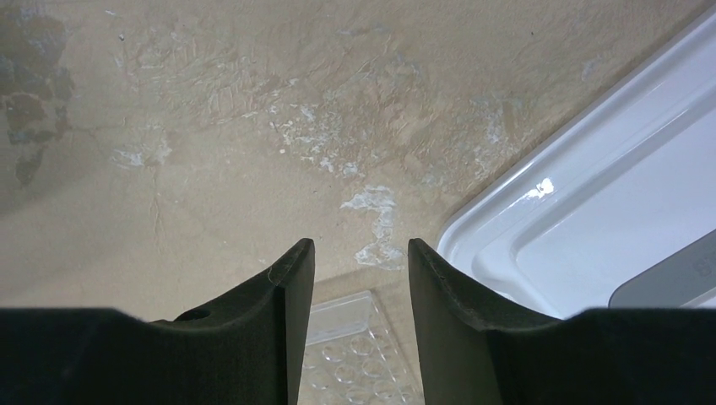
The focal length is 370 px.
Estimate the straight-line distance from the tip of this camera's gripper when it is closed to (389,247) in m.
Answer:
0.09

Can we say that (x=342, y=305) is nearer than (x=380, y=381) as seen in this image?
Yes

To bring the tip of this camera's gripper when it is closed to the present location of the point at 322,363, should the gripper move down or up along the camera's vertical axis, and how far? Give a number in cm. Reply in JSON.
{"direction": "down", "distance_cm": 9.9}

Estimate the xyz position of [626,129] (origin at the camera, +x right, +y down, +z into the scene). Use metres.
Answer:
(0.130, -0.040, 0.181)

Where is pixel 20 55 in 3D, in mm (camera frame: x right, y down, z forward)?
(-205, -91, 217)

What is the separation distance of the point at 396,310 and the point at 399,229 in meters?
0.06

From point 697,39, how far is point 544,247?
0.12m

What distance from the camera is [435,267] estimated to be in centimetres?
10.7

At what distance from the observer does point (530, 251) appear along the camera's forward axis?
21.0 cm

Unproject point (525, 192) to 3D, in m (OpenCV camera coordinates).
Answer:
(0.088, -0.009, 0.199)

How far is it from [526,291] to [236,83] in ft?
0.69

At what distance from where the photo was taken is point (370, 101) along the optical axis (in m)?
0.20

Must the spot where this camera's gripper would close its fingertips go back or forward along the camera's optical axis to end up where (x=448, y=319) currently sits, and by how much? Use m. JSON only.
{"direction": "back", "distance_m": 0.071}

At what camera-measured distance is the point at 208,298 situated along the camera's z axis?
266 millimetres

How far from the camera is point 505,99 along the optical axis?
7.71 inches

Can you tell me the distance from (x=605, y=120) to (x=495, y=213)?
2.80 inches

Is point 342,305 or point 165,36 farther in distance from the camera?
point 342,305

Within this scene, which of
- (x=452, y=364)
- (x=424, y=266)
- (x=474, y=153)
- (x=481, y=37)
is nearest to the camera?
(x=452, y=364)

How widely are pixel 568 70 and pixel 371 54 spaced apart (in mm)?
102

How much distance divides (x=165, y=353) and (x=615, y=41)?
0.741 feet

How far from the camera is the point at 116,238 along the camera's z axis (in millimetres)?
256

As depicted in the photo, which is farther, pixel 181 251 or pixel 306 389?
pixel 306 389

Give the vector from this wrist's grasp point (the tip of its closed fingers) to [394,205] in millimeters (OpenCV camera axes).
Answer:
(20, -17, 74)

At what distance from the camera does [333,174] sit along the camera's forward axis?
221 mm

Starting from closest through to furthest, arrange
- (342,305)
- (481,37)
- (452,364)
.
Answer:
(452,364) < (481,37) < (342,305)

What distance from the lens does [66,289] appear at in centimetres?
27.8

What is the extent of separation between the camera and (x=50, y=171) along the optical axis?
24.3cm
